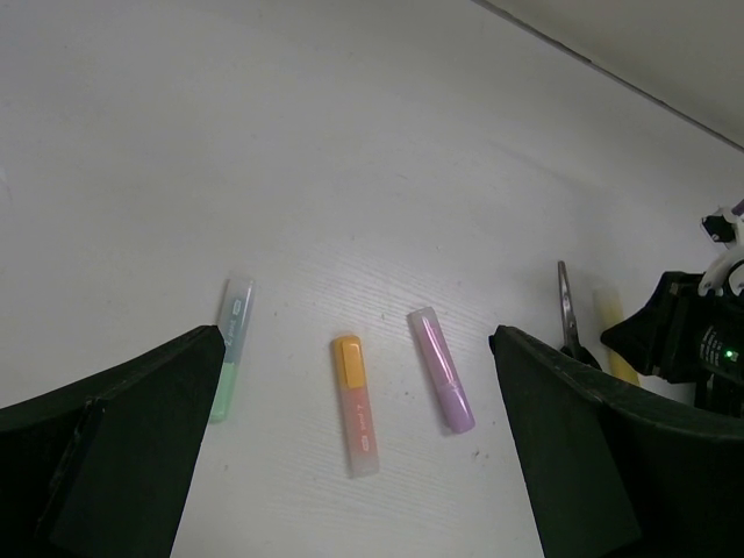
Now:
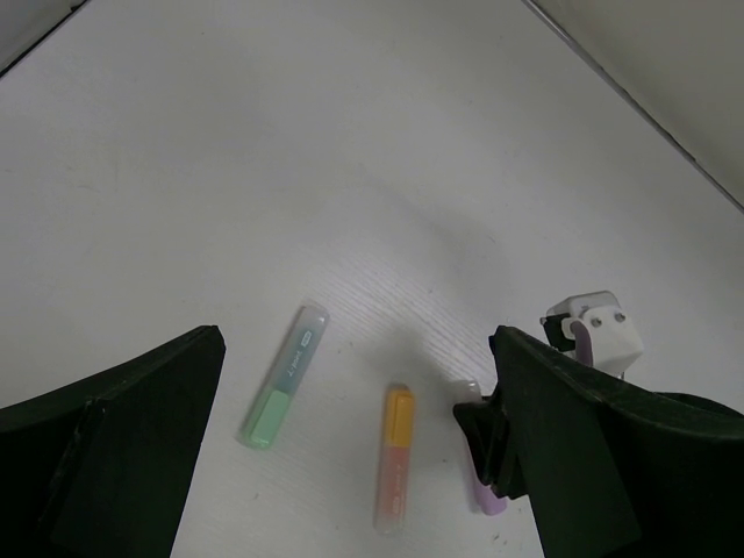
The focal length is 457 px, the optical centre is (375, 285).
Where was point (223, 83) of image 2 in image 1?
[99, 89]
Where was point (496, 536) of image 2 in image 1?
[475, 452]
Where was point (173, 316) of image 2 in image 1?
[101, 317]
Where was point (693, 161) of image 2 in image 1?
[587, 61]
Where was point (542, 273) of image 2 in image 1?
[461, 197]
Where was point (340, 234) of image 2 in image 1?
[249, 204]
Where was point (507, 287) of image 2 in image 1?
[429, 218]
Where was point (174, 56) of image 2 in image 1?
[42, 73]
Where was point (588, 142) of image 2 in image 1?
[478, 66]
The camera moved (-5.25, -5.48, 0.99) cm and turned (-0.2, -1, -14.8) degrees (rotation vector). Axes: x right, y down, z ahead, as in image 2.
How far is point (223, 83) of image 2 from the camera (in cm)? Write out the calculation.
Same point in image 1: (99, 89)
Lens distortion: small
Corrected for the turn = (99, 89) rotated by (0.2, 1, 14.8) degrees = (168, 26)
Shift in y = 26 - 83 = -57 px
Pixels from centre = 26 - 285 = -259 px
Depth = (focal length · move down - pixels from centre · move ahead) / shift = (457 · (-5.48) - (-259) · 0.99) / (-57) = (-2504.36 - (-256.41)) / (-57) = -2247.95 / (-57) = 39.4 cm
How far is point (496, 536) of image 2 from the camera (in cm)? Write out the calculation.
Same point in image 1: (475, 452)
Lens distortion: small
Corrected for the turn = (475, 452) rotated by (0.2, 1, 14.8) degrees = (437, 472)
Shift in y = 472 - 536 = -64 px
Pixels from centre = 472 - 285 = 187 px
Depth = (focal length · move down - pixels from centre · move ahead) / shift = (457 · (-5.48) - 187 · 0.99) / (-64) = (-2504.36 - 185.13) / (-64) = -2689.49 / (-64) = 42.0 cm
